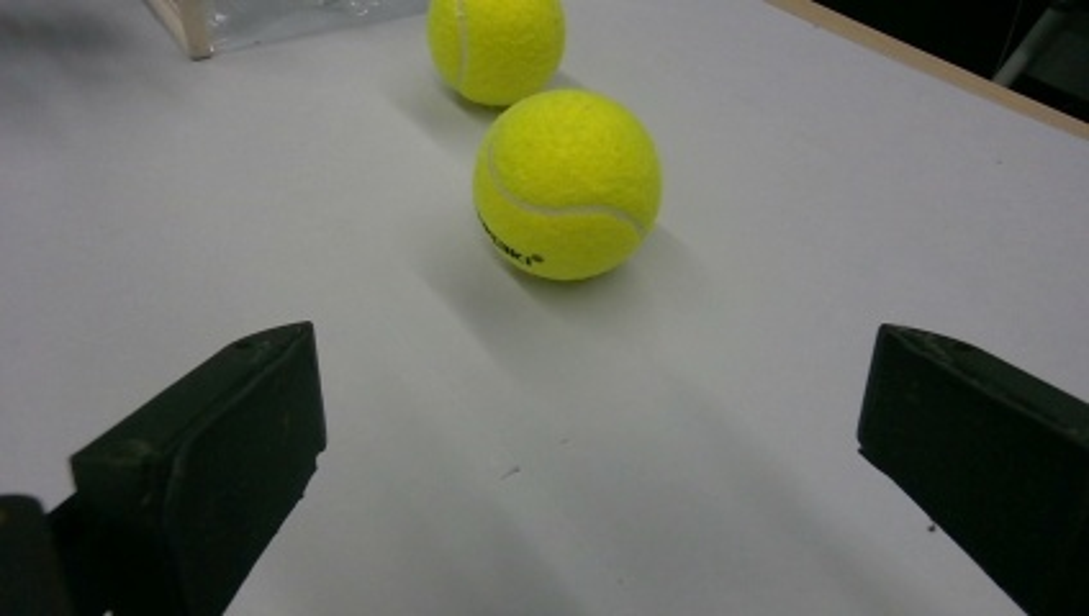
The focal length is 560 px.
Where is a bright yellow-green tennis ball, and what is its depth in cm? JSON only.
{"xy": [494, 37], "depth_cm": 24.2}
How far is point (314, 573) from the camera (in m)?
0.143
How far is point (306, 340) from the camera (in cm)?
8.2
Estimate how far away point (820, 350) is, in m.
0.206
